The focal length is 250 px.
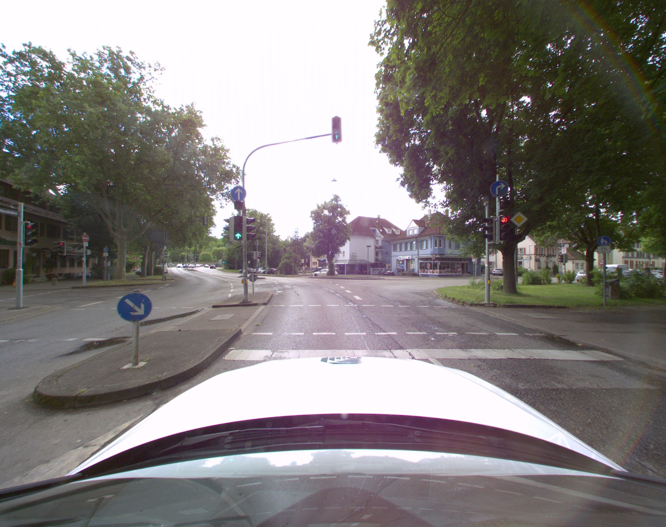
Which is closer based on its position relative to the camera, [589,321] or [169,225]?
[589,321]

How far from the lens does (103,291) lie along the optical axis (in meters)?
17.0

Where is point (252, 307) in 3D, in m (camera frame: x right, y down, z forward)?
(-3.16, 1.64, 9.22)

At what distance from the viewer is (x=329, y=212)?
34817 mm

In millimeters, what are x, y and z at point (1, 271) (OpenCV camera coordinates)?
(-27733, 738, 20568)

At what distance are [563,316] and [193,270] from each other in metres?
85.3

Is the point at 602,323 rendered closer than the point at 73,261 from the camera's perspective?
Yes

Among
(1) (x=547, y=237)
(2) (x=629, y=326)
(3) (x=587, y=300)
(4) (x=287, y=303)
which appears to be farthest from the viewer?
(1) (x=547, y=237)

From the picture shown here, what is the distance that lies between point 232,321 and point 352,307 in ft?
13.6

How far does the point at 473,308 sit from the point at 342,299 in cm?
516

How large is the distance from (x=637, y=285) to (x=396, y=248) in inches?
1565

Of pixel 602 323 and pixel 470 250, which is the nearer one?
pixel 602 323

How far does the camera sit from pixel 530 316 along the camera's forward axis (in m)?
7.62

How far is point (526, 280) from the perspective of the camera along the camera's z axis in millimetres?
25438

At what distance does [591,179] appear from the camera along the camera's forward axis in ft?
26.9

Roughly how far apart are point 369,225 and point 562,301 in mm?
51755

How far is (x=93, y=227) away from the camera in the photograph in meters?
26.1

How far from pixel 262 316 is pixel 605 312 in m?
11.7

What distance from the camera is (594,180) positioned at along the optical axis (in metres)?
8.30

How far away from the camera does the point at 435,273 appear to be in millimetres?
42818

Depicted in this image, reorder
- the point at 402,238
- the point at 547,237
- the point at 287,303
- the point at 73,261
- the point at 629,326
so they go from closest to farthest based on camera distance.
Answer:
the point at 629,326 → the point at 287,303 → the point at 547,237 → the point at 73,261 → the point at 402,238

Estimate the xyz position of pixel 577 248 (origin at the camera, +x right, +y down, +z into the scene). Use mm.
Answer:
(22035, -1201, 22926)

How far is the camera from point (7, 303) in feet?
39.2
